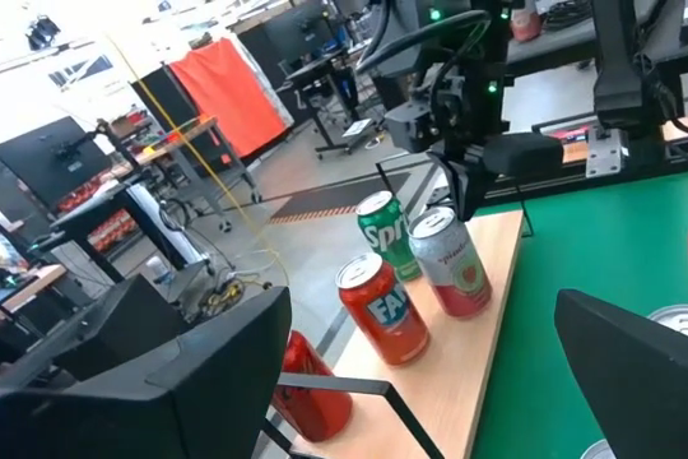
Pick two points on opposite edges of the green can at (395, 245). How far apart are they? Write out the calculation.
Physical size ≈ 13.0 cm
Endpoints: (370, 195), (411, 278)
Size in pixels = √((411 − 370)² + (278 − 195)²) = 93 px
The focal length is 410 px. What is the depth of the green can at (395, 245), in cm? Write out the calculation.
Distance from the camera = focal length × physical size ÷ size in pixels = 410 × 13.0 ÷ 93 = 57.3 cm
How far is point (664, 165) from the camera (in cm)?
60.1
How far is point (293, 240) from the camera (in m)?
3.23
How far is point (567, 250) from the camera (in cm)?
56.8
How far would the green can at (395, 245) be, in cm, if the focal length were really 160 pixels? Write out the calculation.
Distance from the camera = focal length × physical size ÷ size in pixels = 160 × 13.0 ÷ 93 = 22.4 cm
